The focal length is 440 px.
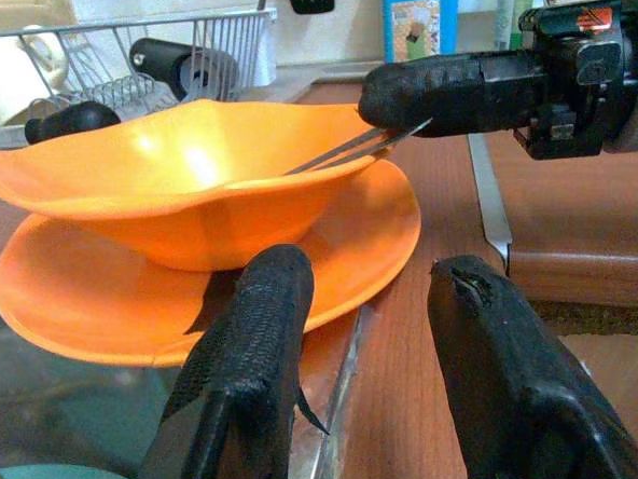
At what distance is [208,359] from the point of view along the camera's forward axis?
0.207 ft

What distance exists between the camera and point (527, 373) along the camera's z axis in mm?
60

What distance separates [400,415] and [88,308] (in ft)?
0.440

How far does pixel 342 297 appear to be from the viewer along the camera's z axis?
182 mm

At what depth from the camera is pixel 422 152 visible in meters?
0.377

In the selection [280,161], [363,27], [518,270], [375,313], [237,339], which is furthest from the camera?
[363,27]

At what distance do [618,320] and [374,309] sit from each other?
166mm

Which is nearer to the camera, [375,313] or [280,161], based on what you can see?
[375,313]

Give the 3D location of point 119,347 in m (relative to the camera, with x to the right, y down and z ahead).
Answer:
(-0.071, 0.039, 0.158)

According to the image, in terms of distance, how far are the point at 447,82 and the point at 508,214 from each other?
5.10 inches

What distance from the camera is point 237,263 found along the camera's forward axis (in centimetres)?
20.5

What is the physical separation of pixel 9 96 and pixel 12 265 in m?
0.315

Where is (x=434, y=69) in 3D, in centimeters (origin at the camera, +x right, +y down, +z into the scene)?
(4.7, -6.8, 17.3)

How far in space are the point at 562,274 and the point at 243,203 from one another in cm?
18.5

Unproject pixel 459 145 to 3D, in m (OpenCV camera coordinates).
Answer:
(0.127, -0.085, 0.388)

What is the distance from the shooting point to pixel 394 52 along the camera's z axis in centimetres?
60.5

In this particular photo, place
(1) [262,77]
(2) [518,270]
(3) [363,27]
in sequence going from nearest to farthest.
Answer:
(2) [518,270], (1) [262,77], (3) [363,27]

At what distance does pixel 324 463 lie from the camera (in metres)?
0.136

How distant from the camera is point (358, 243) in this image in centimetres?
22.8

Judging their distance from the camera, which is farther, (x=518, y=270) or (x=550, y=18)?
(x=518, y=270)

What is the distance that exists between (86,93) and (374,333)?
17.44 inches

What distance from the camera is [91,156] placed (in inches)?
9.82

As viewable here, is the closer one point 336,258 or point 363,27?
point 336,258
